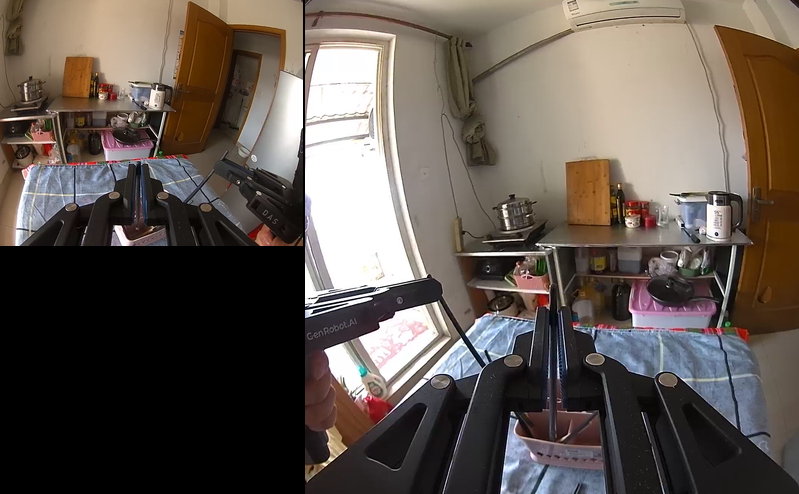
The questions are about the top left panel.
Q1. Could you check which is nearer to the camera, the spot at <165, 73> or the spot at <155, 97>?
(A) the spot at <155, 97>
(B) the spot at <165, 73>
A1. A

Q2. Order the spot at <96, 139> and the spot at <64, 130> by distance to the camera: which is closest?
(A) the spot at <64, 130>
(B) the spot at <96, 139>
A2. A

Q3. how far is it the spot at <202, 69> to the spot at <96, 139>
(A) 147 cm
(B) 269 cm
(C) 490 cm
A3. A

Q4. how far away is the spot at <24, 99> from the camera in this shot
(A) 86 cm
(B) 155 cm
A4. A

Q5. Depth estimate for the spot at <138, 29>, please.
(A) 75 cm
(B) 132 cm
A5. B

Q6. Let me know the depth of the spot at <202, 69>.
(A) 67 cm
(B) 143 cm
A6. B

